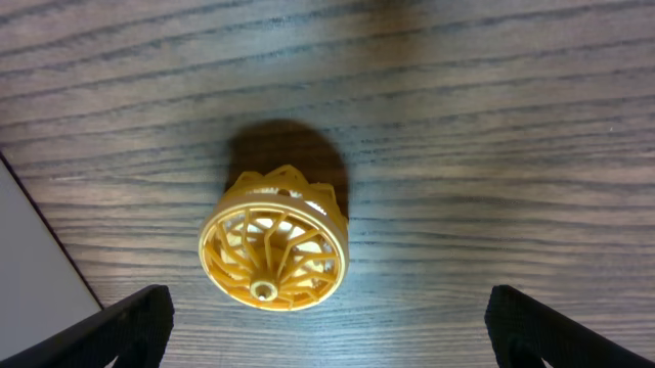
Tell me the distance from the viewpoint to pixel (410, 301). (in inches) approx. 5.9 inches
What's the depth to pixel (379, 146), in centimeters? approx. 11.4 centimeters
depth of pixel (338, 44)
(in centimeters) approx. 9.9 centimeters
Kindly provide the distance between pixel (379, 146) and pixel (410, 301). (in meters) approx. 0.078 meters
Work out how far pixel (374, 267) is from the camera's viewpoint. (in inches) approx. 5.6 inches
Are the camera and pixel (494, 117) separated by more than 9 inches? no
